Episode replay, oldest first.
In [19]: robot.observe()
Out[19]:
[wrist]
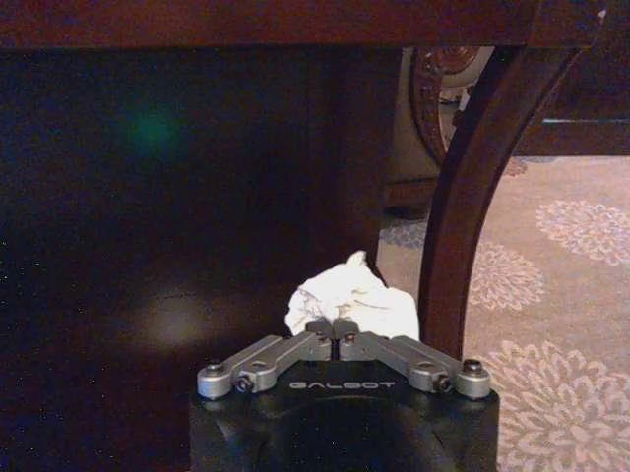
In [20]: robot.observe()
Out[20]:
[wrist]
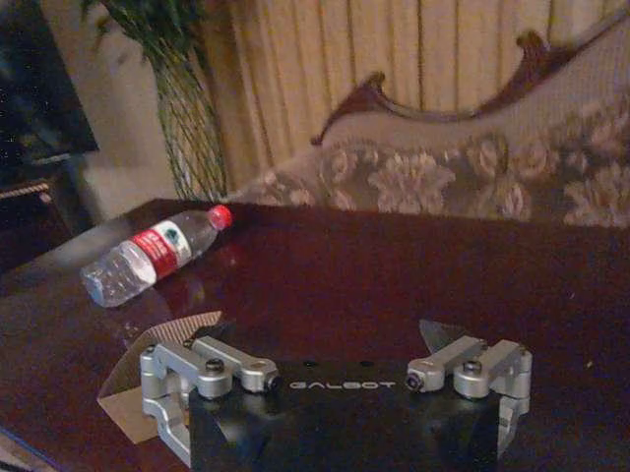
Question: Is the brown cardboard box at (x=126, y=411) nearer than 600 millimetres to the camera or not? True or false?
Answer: True.

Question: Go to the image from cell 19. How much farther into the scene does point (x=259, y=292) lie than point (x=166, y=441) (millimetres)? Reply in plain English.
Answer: I'd say 249 millimetres.

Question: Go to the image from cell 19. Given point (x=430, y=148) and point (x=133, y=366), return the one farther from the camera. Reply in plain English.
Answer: Probably point (x=430, y=148).

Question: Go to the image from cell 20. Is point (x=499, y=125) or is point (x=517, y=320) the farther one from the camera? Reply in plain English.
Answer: Point (x=499, y=125) is the more distant one.

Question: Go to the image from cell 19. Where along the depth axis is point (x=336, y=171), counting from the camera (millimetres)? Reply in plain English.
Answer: Approximately 826 millimetres.

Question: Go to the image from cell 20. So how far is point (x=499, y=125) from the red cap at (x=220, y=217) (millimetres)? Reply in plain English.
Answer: I'd say 1255 millimetres.

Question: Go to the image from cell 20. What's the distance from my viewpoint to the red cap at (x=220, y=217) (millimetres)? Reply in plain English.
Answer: Its depth is about 547 millimetres.

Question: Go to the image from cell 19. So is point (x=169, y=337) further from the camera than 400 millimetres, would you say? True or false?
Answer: True.

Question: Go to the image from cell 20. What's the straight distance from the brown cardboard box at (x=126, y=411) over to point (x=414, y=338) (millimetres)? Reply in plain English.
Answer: approx 232 millimetres

